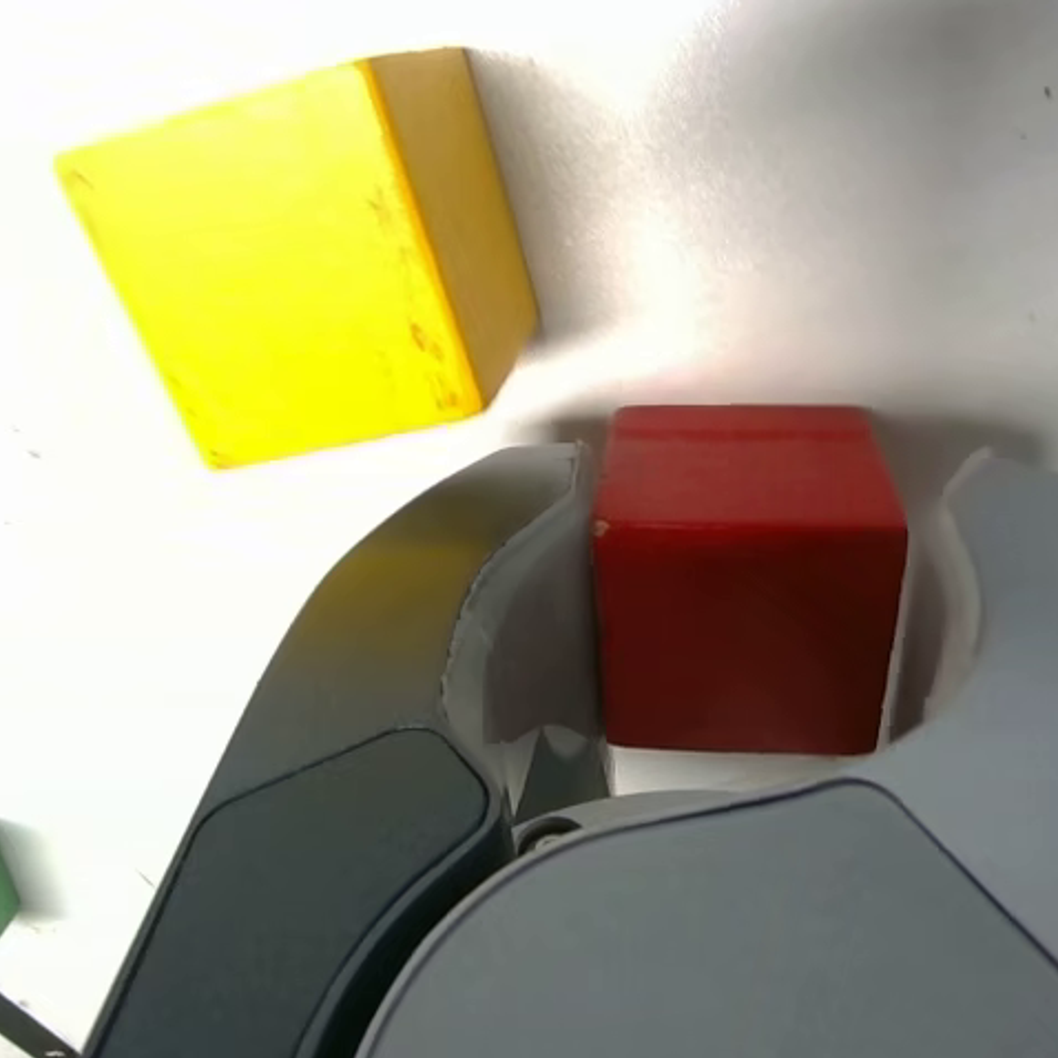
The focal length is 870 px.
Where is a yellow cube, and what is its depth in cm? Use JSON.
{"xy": [306, 242], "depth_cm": 9.7}
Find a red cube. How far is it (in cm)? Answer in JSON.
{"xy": [749, 521], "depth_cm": 10.9}
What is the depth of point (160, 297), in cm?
10.3
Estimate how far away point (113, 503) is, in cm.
16.9
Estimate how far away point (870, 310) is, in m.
0.133
